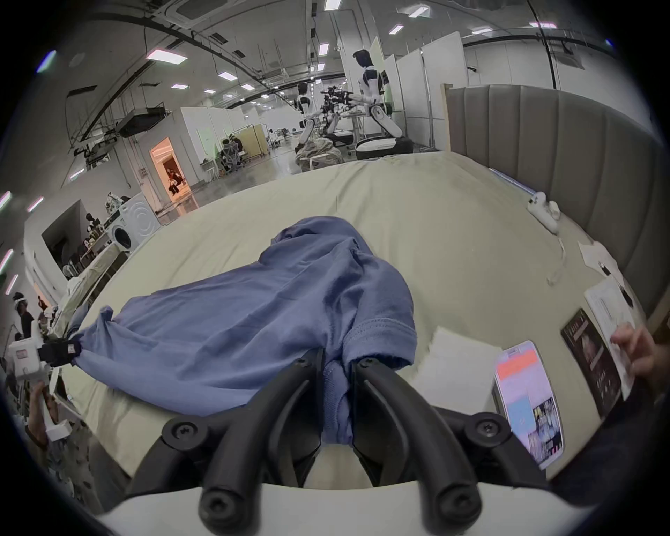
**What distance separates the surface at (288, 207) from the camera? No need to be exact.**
Around 22 in

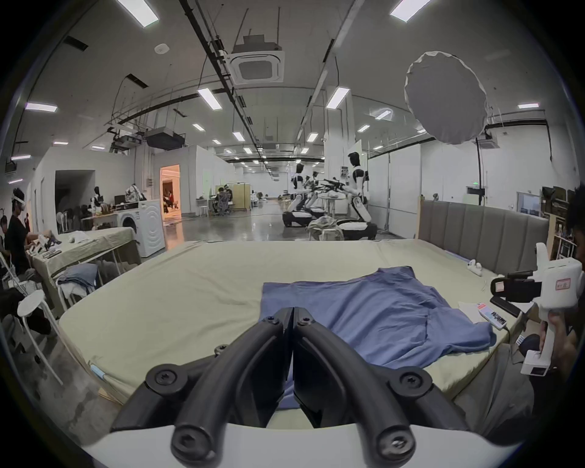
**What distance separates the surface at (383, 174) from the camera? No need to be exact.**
Around 138 in

